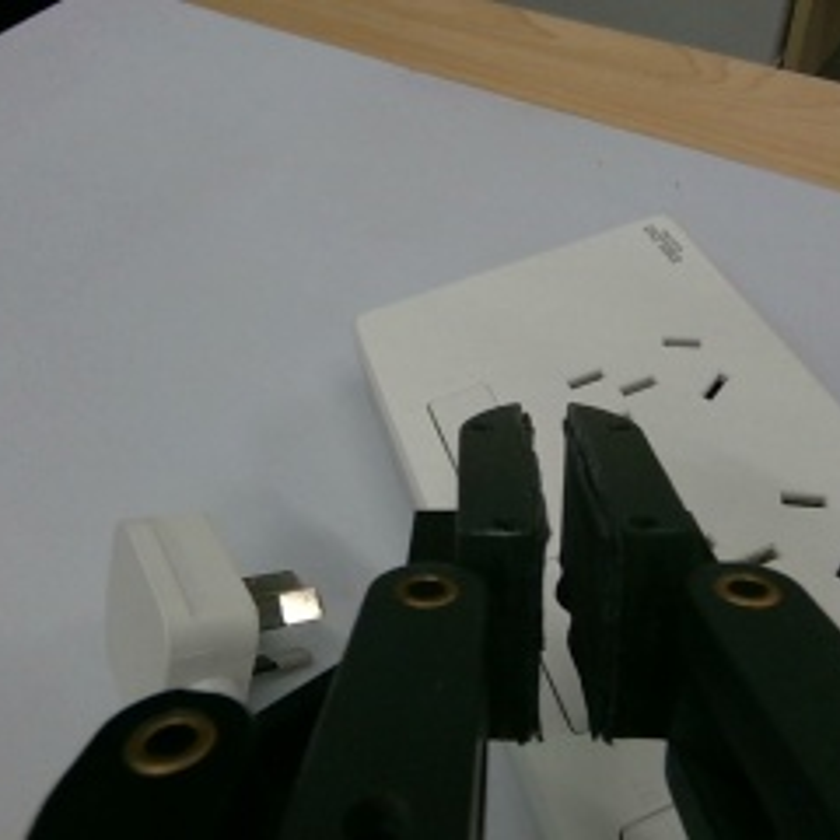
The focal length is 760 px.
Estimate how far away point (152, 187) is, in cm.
26.9
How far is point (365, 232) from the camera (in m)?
0.24
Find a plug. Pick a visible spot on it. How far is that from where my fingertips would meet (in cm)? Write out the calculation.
Where the fingertips would meet: pixel (538, 463), depth ~ 11.2 cm
Plug: pixel (194, 610), depth ~ 12.6 cm
Ahead = object depth - fingertip depth = 12.6 - 11.2 = 1.4 cm
Right of the fingertips ~ -5.6 cm
Down from the fingertips ~ 2.5 cm
Distance = sqrt(ahead**2 + right**2 + down**2) = sqrt(1.4**2 + (-5.6)**2 + 2.5**2) = 6.3 cm
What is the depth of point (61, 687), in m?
0.16
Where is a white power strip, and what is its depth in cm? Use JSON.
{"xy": [610, 323], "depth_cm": 17.1}
